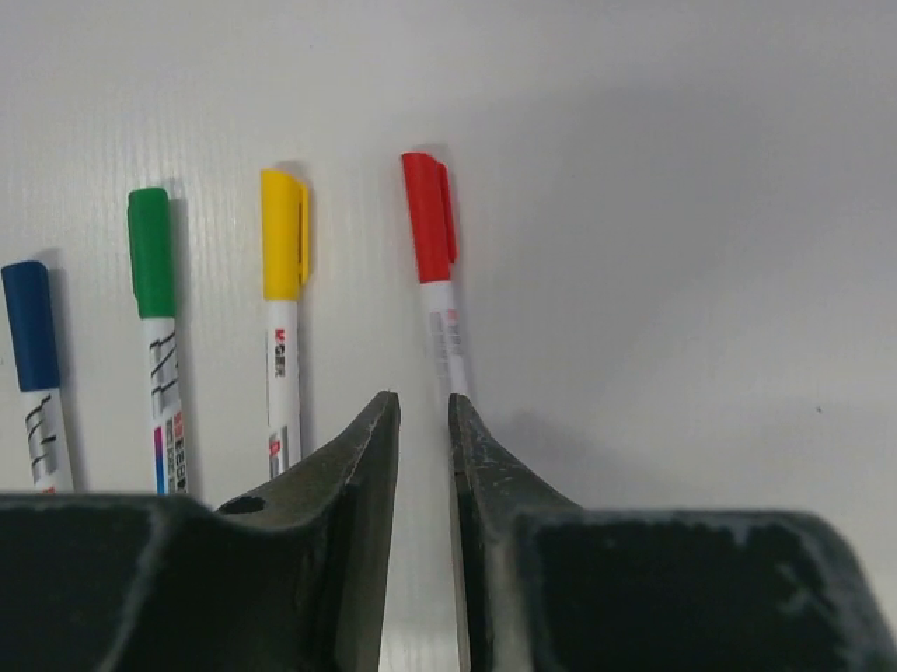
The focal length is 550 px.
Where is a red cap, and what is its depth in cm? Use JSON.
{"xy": [425, 174], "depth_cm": 17.2}
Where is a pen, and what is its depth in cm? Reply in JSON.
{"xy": [25, 280], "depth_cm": 17.5}
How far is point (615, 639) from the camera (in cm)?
3.4
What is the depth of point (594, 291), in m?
0.183
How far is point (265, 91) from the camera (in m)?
0.181
